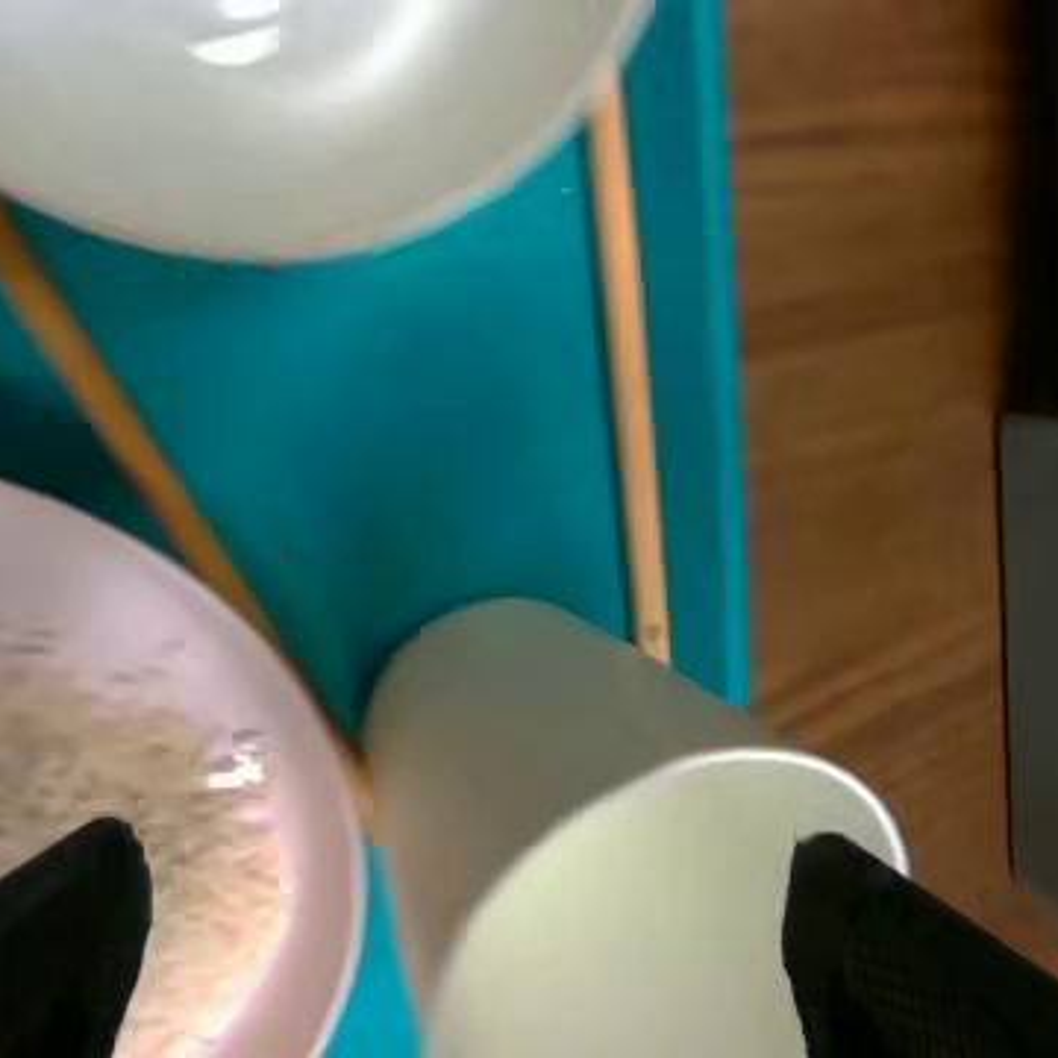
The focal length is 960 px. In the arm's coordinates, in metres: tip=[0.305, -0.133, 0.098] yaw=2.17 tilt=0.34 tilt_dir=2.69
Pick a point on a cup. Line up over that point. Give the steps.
Cup: at (601, 809)
Where the gripper would land: (313, 562)
Gap right in the picture: about 0.026 m
Gap up in the picture: about -0.010 m
Picture right, in the arm's axes = (cos(yaw), sin(yaw)) = (cos(2.17), sin(2.17)) = (-0.564, 0.826)
Picture up, in the arm's axes = (-sin(yaw), cos(yaw)) = (-0.826, -0.564)
Move = gap right * picture right + gap up * picture up = 0.026 * (-0.564, 0.826) + (-0.010) * (-0.826, -0.564) = (-0.006, 0.027) m
New position = tip + move = (0.305, -0.133) + (-0.006, 0.027) = (0.299, -0.106) m
Length of the move = sqrt((-0.006)^2 + 0.027^2) = 0.028 m
Lined up already (within 0.02 m)? 0.028 >= 0.02, so no
